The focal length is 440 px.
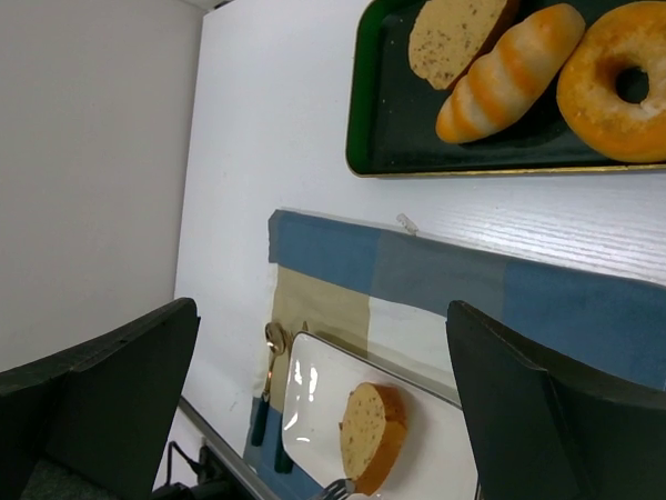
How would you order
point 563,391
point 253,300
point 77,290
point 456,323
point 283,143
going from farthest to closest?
point 77,290 > point 253,300 > point 283,143 > point 456,323 > point 563,391

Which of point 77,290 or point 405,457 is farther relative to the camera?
point 77,290

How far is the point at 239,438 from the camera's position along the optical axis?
65.2 cm

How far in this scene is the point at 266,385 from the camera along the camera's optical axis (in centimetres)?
59.2

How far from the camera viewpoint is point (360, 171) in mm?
458

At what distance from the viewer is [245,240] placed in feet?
2.145

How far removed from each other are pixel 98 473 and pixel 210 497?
61.6 centimetres

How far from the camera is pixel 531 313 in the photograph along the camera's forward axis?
0.322 meters

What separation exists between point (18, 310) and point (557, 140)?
31.23 inches

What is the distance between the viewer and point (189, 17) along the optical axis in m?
0.792

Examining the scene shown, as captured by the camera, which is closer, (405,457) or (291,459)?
(405,457)

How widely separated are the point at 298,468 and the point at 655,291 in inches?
17.28

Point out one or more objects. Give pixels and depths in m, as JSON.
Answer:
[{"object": "plate", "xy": [305, 417], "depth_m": 0.507}, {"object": "bread", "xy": [372, 436], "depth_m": 0.392}]

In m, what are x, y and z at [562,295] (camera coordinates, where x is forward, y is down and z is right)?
(0.303, 0.032, 0.162)

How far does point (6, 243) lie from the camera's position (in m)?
0.673

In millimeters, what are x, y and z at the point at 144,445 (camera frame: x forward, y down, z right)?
(111, 50, -48)

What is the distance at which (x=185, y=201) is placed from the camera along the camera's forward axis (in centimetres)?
82.9

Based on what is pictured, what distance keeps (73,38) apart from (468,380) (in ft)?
2.655
